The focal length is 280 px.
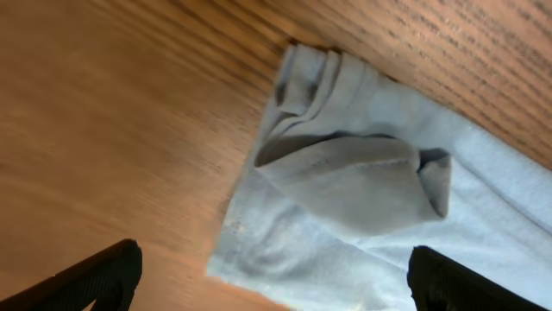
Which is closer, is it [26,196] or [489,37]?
[489,37]

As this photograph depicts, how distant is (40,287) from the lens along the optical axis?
0.202ft

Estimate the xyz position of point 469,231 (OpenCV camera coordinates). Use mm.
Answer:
(108, 42, 155)

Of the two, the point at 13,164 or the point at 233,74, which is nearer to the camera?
the point at 233,74

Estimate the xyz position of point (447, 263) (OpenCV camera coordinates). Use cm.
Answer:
(4.7, 3.0, 7.7)

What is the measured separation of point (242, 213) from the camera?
0.170 metres

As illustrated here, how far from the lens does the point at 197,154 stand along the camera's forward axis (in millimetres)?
153

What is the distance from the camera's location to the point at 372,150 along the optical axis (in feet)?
0.443

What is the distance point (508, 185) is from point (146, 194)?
0.657ft

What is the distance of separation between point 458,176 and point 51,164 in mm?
232

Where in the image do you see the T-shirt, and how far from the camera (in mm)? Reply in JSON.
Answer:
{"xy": [362, 199], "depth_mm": 141}

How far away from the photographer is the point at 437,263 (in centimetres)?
8.0

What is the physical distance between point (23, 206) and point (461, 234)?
0.282m

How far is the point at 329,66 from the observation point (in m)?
0.123

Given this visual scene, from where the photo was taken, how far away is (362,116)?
0.432 feet

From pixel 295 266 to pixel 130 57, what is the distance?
15.6cm

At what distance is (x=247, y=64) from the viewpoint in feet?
0.415
